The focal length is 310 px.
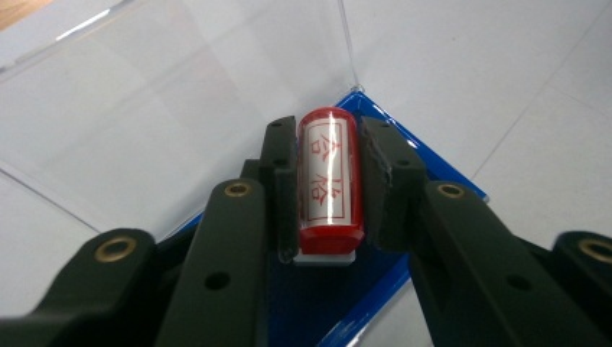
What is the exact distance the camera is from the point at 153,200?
0.164 m

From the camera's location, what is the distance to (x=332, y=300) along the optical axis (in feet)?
0.419

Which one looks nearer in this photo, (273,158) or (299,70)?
(273,158)

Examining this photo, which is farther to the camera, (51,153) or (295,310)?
(51,153)

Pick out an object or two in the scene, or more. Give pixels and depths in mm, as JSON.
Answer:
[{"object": "red stamp", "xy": [329, 180], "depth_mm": 102}]

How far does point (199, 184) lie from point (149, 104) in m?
0.065

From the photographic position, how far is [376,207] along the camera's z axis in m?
0.093

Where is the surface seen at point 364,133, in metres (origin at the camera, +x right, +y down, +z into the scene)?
(0.020, -0.014, 0.109)

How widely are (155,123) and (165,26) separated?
0.259 feet

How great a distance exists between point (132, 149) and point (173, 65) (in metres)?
0.061

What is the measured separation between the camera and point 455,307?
6.2 cm

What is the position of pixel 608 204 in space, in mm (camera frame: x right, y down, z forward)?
(151, 15, 156)

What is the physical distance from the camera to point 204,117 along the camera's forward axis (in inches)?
7.20

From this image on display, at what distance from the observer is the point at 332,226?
3.89 inches

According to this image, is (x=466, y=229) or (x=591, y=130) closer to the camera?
(x=466, y=229)

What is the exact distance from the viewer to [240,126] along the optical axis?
0.590ft

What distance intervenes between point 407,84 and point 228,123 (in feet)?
0.357

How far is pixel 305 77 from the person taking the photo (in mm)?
192
